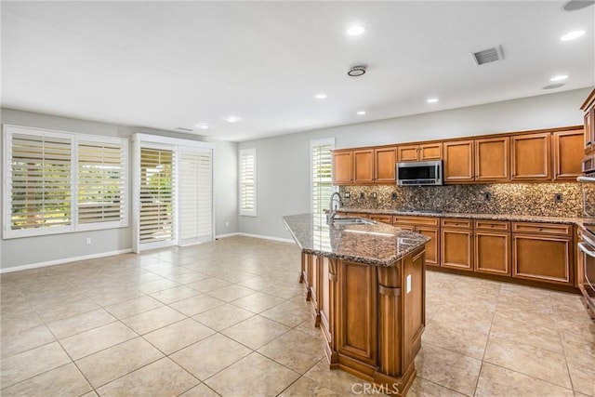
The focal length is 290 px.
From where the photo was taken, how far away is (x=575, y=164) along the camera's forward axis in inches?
153

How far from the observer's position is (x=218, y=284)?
4180mm

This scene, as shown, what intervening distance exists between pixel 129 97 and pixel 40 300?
2943 millimetres

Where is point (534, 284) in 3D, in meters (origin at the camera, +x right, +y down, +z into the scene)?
(3.22, 1.18, 3.97)

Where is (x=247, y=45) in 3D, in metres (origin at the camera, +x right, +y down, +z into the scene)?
(-0.48, -1.48, 2.82)

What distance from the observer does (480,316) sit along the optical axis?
3072 millimetres

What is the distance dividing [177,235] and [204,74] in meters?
4.56

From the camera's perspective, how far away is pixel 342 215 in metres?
5.76

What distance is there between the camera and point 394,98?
14.6 feet

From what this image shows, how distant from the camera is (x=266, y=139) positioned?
25.7ft

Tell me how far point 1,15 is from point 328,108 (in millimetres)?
3922

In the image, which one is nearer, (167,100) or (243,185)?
(167,100)

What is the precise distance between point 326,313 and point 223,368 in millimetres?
916

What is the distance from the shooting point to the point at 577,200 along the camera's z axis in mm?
4109

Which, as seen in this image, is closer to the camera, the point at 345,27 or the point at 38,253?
the point at 345,27

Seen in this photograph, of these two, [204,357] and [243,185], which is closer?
[204,357]

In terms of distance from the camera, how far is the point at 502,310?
3.21 m

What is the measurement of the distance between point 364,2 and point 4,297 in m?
5.21

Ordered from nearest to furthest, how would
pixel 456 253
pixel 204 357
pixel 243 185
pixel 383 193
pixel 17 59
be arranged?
pixel 204 357, pixel 17 59, pixel 456 253, pixel 383 193, pixel 243 185

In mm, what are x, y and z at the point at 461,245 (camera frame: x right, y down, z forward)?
(2496, 721, 4441)

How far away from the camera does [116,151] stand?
609 centimetres

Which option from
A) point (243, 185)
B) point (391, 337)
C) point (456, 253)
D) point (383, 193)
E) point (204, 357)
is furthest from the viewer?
point (243, 185)

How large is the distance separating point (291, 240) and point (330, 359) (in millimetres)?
5201
